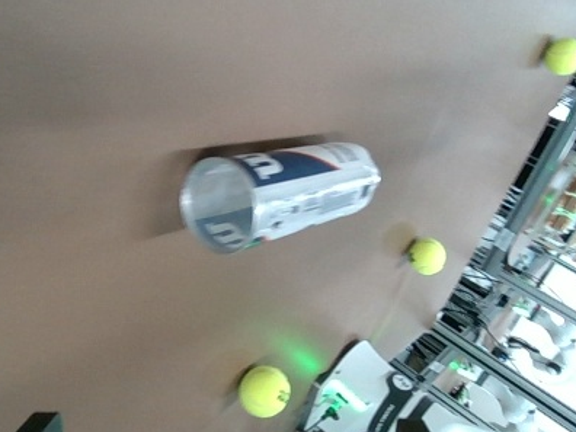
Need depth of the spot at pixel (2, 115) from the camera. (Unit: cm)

29.5 centimeters

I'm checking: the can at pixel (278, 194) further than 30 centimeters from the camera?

yes

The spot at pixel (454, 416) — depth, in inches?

42.6 inches

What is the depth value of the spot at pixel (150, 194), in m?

0.422 meters

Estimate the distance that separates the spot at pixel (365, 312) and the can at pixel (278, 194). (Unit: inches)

26.3 inches

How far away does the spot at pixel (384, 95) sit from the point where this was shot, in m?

0.648 meters

